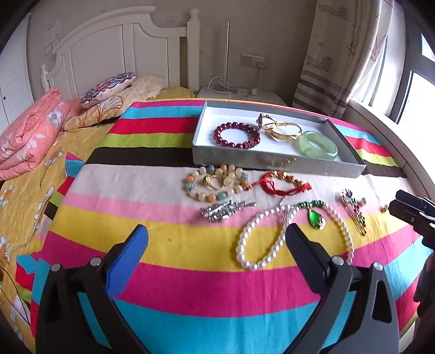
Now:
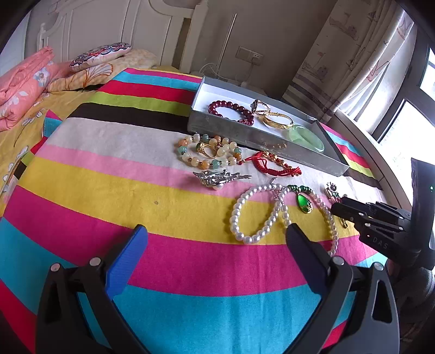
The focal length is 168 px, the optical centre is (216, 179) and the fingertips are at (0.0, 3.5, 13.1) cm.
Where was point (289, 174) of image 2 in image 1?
[299, 191]
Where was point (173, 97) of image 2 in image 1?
[179, 128]
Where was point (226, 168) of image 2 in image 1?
[233, 197]
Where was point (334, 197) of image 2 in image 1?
[351, 203]
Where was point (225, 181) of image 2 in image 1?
[231, 212]
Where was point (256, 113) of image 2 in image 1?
[263, 128]
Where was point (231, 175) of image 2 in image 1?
[237, 204]
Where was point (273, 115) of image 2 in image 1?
[281, 125]
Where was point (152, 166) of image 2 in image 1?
[164, 205]
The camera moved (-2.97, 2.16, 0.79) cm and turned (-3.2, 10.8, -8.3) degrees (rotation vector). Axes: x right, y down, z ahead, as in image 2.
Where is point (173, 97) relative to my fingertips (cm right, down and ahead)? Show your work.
Same point in image 1: (179, 128)
Lens distortion: too large to triangulate
Depth by eye ~ 26.2 cm
Right of the camera ~ -7.6 cm
Down from the camera ~ -14.3 cm
Offset = (right, down, depth) - fingertips = (-7.6, -14.3, 26.2) - (0.0, 3.5, 13.1) = (-7.6, -17.8, 13.1) cm
Between the fingers? no
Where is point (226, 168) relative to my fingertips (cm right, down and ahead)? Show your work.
Same point in image 1: (233, 197)
Lens distortion: small
Without the rotation = (233, 197) rotated by (3.2, -10.8, 8.3) degrees = (199, 188)
Disparity in x = 199 - 226 = -27 px
Pixels from centre = 199 - 216 = -17 px
Depth = (focal length * move right - pixels from centre * move ahead) / disparity = (168 * (-2.97) - (-17) * 0.79) / (-27) = (-498.96 - (-13.43)) / (-27) = -485.53 / (-27) = 18.0 cm
Right of the camera = (x - centre x) * depth / focal length = (226 - 216) * 18.0 / 168 = 1.1 cm
Down from the camera = (y - centre y) * depth / focal length = (168 - 179) * 18.0 / 168 = -1.2 cm
Offset = (right, down, depth) - fingertips = (1.1, -1.2, 18.0) - (0.0, 3.5, 13.1) = (1.1, -4.7, 4.9) cm
Between the fingers? no
